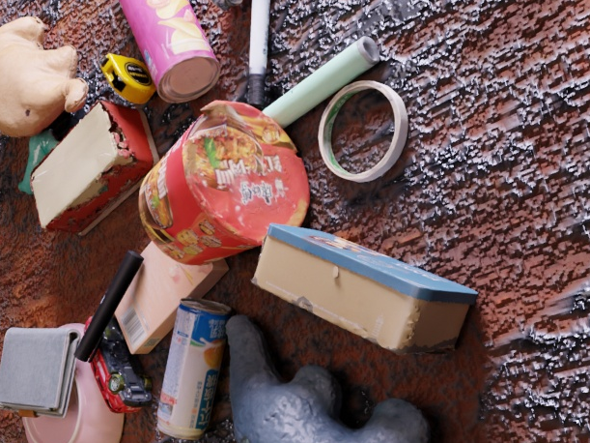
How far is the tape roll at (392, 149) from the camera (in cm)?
76.8
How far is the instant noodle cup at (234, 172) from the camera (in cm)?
82.4
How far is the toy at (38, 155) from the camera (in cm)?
112.9
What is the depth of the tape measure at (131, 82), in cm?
97.8
